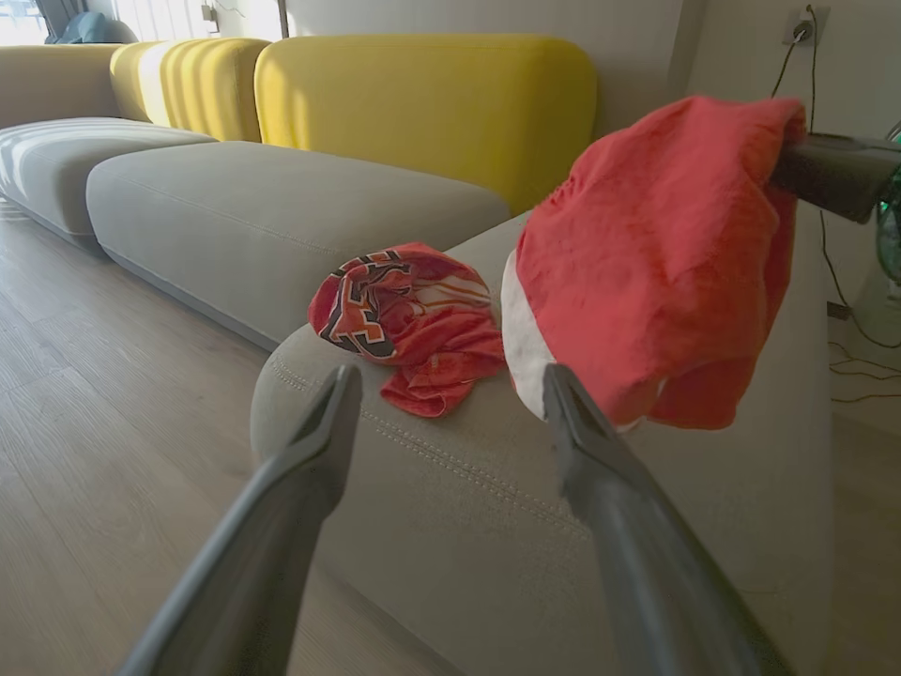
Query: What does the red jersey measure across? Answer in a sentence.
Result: It measures about 165 millimeters.
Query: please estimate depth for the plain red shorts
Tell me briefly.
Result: About 169 millimeters from the camera.
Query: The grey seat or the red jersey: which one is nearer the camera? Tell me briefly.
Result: The grey seat, by the look of it.
